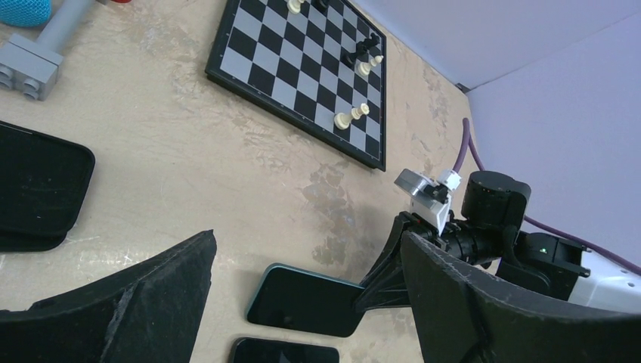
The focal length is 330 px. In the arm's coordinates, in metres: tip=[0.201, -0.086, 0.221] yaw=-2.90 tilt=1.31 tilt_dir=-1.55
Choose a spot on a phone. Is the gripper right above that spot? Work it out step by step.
Phone: at (301, 302)
Where the gripper would land: (165, 275)
Gap right in the picture: about 0.137 m
Gap up in the picture: about -0.019 m
Picture right, in the arm's axes = (cos(yaw), sin(yaw)) = (cos(-2.90), sin(-2.90)) = (-0.971, -0.239)
Picture up, in the arm's axes = (-sin(yaw), cos(yaw)) = (0.239, -0.971)
Move = gap right * picture right + gap up * picture up = 0.137 * (-0.971, -0.239) + (-0.019) * (0.239, -0.971) = (-0.138, -0.014) m
Target = tip + move = (0.201, -0.086) + (-0.138, -0.014) = (0.063, -0.100) m
Length of the move = sqrt((-0.138)^2 + (-0.014)^2) = 0.139 m
Lined up (within 0.02 m)? 0.139 >= 0.02, so no
